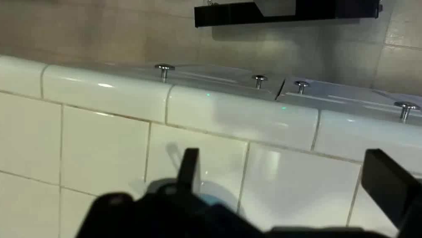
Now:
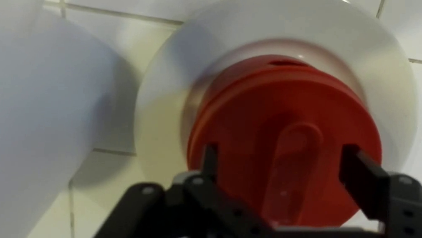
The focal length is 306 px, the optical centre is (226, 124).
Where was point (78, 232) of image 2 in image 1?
out of view
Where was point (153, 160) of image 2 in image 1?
out of view
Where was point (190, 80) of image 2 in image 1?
out of view
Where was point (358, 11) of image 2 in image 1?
out of view
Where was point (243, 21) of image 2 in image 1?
out of view
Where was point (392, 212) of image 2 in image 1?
on the gripper
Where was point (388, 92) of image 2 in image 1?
out of view
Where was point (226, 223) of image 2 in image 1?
on the gripper
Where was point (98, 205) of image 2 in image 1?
out of view
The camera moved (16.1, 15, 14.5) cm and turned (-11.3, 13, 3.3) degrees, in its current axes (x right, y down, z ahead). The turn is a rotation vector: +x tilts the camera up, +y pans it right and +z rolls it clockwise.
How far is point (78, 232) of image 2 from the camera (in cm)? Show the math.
Same point in image 1: out of view, so can't triangulate
Estimated depth ≈ 29.3 cm
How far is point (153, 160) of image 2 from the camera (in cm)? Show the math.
Same point in image 1: out of view, so can't triangulate
Estimated depth ≈ 24.4 cm
